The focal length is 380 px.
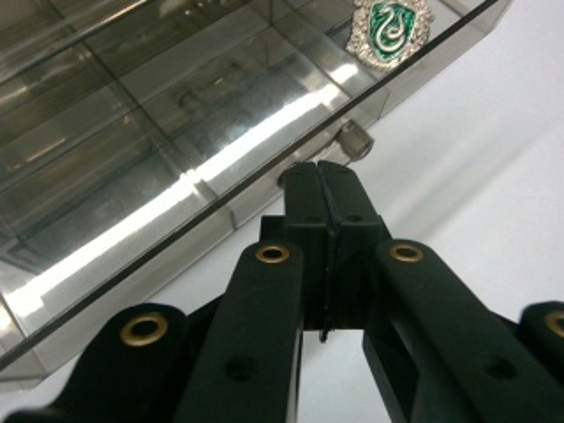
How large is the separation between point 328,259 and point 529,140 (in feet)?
0.673

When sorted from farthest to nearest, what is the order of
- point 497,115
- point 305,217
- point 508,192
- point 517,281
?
point 497,115 > point 508,192 > point 517,281 > point 305,217

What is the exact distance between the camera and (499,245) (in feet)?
0.659

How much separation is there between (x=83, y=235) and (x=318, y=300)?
162mm

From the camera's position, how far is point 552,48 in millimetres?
258

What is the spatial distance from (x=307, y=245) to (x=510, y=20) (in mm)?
282

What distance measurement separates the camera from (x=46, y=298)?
0.190m

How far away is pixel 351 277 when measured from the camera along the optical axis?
0.088 metres

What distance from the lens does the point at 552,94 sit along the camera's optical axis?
24.2 centimetres

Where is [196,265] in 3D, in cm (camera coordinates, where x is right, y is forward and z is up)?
(-4.5, 20.1, -2.8)

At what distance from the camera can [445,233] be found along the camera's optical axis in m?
0.205

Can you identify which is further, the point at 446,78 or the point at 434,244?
the point at 446,78

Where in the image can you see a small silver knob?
(353,140)

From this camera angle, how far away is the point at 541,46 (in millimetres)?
259

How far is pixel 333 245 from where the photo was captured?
87 mm

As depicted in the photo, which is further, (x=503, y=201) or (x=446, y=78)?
(x=446, y=78)

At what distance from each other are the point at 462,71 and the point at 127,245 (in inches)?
9.27

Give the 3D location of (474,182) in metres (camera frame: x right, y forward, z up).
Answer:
(0.111, 0.217, 0.017)
